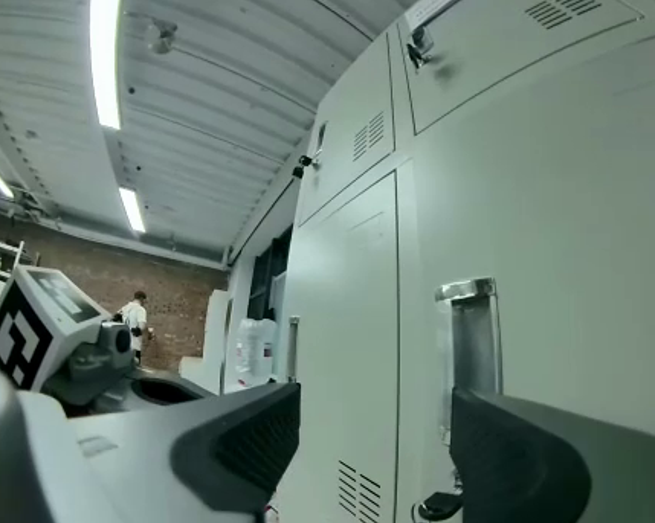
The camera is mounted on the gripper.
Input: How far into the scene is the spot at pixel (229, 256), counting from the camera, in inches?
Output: 181.6 in
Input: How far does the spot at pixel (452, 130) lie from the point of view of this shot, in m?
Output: 0.179 m
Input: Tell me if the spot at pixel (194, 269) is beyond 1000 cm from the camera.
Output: nope
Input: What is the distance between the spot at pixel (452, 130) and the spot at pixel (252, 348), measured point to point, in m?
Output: 1.625 m
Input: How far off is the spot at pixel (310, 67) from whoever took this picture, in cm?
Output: 137.5 cm
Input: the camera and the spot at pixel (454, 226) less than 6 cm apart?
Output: nope
